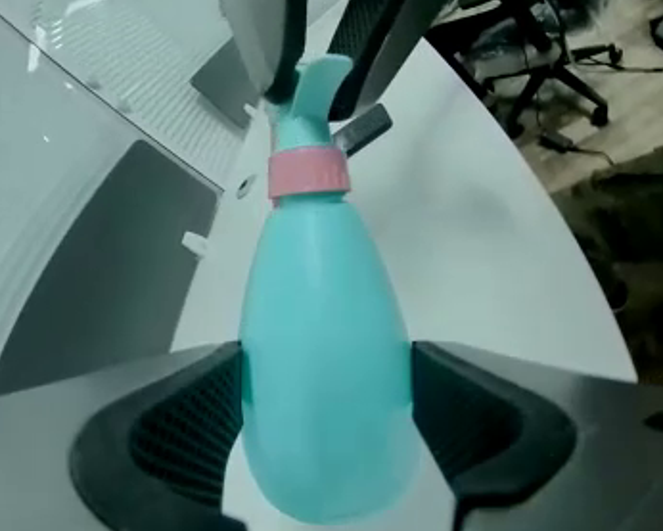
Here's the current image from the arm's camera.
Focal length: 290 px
[request] Where along the depth axis is the surface at column 242, row 102, counting from the camera? Use a full sentence.
[reply] The camera sees the surface at column 242, row 102 at a depth of 85.9 centimetres.
[request] What's the length of the vector from the surface at column 192, row 102 to the surface at column 117, row 219? Use a full sentence.
[reply] Measured in 3D, the distance from the surface at column 192, row 102 to the surface at column 117, row 219 is 46.6 centimetres.
[request] What's the z-distance of the pink collar from the camera? Use a full sentence. Answer "not visible" if you can't see it.
[reply] The image puts the pink collar at a depth of 7.9 centimetres.
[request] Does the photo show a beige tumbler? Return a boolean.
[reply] false
